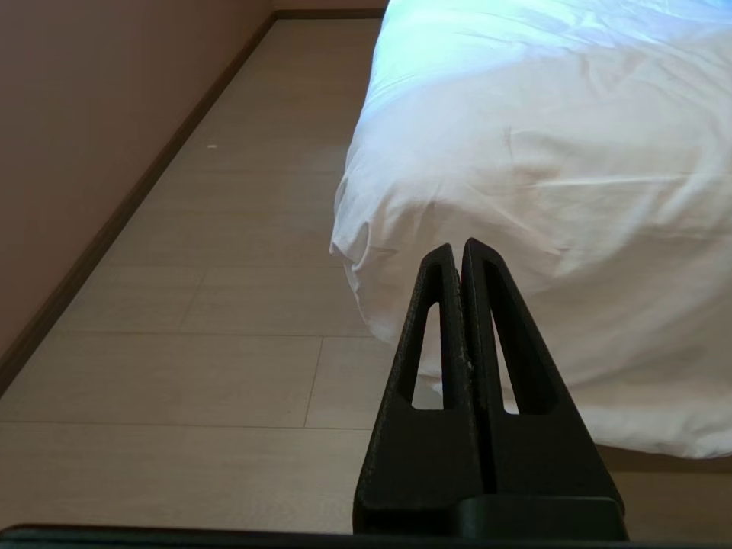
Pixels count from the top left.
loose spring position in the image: Loose spring not found.
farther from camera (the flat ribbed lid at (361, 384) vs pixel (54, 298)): Not in view.
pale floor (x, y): (193, 304)
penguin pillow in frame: No.
